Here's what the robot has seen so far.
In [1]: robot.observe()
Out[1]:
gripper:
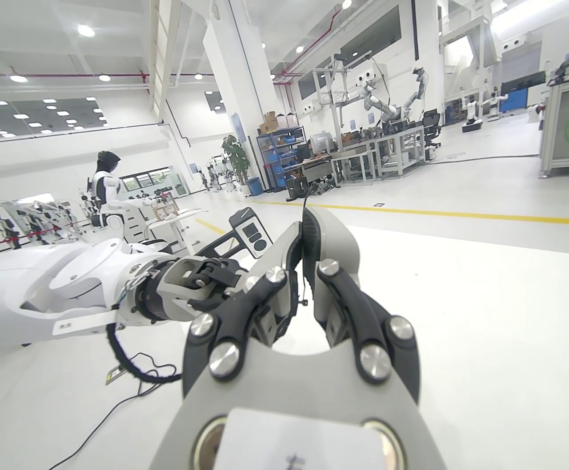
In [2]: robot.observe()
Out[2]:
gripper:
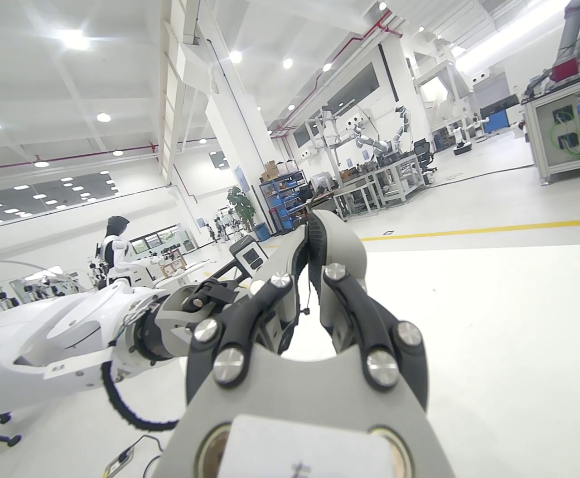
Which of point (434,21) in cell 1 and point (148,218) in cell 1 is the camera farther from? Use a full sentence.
Between point (434,21) in cell 1 and point (148,218) in cell 1, the more distant from the lens is point (434,21) in cell 1.
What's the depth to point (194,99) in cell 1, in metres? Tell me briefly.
Point (194,99) in cell 1 is at a depth of 6.37 meters.
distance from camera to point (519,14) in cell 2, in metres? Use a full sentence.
As far as I can tell, point (519,14) in cell 2 is 4.41 meters from the camera.
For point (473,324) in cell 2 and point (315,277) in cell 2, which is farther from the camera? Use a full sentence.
Between point (473,324) in cell 2 and point (315,277) in cell 2, the greater distance from the camera belongs to point (473,324) in cell 2.
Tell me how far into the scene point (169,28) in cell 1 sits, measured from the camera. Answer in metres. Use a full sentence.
From where the picture was taken, point (169,28) in cell 1 is about 4.26 meters away.
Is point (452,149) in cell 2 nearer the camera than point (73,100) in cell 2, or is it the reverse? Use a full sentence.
Between point (452,149) in cell 2 and point (73,100) in cell 2, the one closer to the camera is point (73,100) in cell 2.
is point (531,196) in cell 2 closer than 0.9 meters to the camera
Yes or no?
No.
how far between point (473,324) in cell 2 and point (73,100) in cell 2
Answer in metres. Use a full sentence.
As the crow flies, point (473,324) in cell 2 to point (73,100) in cell 2 is 7.31 meters.
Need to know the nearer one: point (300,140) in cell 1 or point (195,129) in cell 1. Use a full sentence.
Looking at point (300,140) in cell 1 and point (195,129) in cell 1, what sits nearer the lens is point (300,140) in cell 1.
